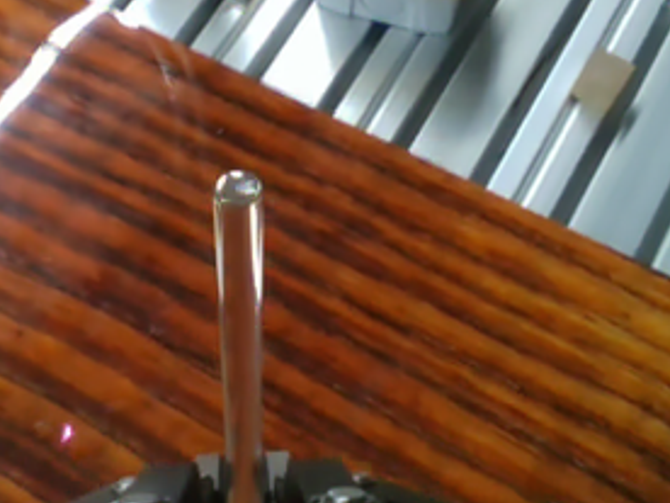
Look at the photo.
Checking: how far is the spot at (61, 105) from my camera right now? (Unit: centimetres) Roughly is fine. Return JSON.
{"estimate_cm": 51}
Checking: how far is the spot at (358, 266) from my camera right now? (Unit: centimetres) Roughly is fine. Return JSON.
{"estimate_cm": 48}
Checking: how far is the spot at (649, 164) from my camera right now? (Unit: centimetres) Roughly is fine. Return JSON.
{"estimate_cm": 51}
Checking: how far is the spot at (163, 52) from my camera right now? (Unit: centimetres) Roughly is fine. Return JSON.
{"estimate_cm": 52}
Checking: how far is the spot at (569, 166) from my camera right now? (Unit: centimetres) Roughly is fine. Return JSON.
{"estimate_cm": 51}
